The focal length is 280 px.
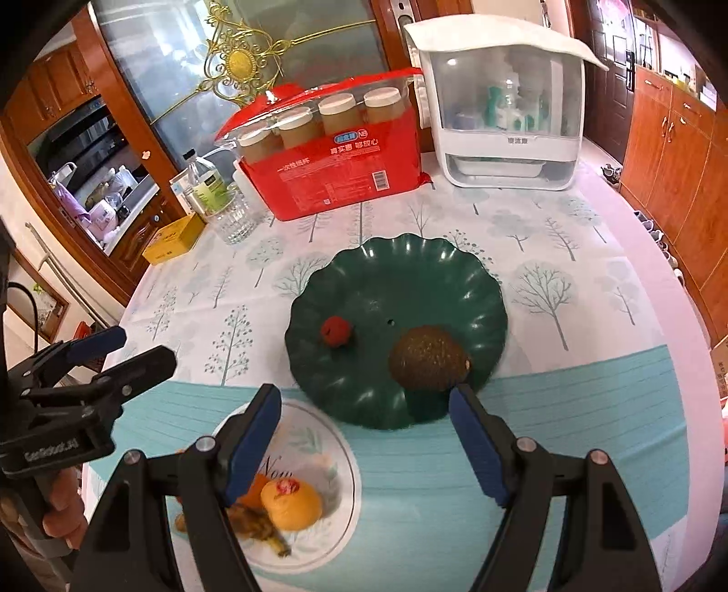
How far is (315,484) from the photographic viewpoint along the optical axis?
0.766ft

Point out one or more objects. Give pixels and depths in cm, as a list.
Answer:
- brown rough fruit (428, 358): 22.1 cm
- white appliance (505, 114): 29.4 cm
- dark green scalloped plate (409, 259): 34.2 cm
- small red fruit (336, 331): 29.0 cm
- white plate (327, 437): 25.9 cm
- yellow fruit (291, 503): 18.4 cm

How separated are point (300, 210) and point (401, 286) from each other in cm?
26.0

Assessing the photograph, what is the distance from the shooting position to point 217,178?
52.1 centimetres

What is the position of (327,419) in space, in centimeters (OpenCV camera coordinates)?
(-3.8, 11.0, 27.0)

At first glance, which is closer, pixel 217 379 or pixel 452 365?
pixel 452 365

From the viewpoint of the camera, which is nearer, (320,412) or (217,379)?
(320,412)

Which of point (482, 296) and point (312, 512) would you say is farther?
point (482, 296)

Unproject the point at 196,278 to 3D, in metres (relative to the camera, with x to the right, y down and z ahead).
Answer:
(-0.335, -0.069, 0.478)

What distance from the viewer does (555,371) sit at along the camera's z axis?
232mm

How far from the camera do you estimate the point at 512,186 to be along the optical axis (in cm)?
39.7

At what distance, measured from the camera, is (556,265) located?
11.71 inches

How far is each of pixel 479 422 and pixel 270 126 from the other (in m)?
0.447

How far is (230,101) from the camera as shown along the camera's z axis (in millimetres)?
444

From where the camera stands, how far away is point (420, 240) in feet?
1.124

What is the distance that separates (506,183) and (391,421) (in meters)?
0.421

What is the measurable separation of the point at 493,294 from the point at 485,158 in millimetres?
252

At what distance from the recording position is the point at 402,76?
0.285 metres
